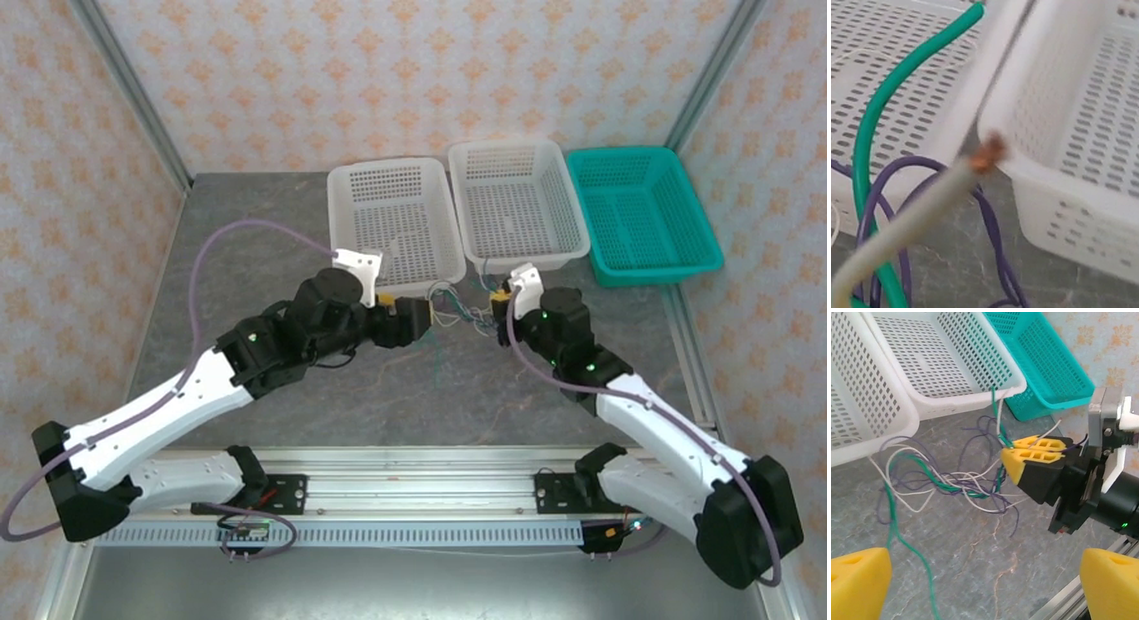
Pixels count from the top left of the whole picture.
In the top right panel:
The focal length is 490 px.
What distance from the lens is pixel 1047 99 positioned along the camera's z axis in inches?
13.48

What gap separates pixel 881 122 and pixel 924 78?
66mm

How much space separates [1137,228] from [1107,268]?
9.4cm

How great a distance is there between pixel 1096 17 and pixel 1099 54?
34 mm

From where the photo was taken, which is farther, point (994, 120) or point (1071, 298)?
point (1071, 298)

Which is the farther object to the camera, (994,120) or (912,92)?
(912,92)

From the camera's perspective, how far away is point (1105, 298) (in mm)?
307

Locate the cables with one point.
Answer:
(922, 208)

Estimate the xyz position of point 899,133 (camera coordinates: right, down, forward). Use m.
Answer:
(-0.065, -0.015, 0.368)

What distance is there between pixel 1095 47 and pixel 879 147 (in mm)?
227

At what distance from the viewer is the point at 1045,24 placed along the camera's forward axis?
1.018 feet

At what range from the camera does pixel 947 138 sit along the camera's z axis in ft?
0.77

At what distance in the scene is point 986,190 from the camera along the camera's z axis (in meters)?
0.35

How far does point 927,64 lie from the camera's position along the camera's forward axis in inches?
16.85

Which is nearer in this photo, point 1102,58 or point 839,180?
point 839,180

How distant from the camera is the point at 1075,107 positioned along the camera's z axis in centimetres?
41.1

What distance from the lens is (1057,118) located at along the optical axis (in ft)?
1.26

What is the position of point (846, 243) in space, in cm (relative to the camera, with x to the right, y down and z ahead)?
(-8.9, 5.8, 30.6)
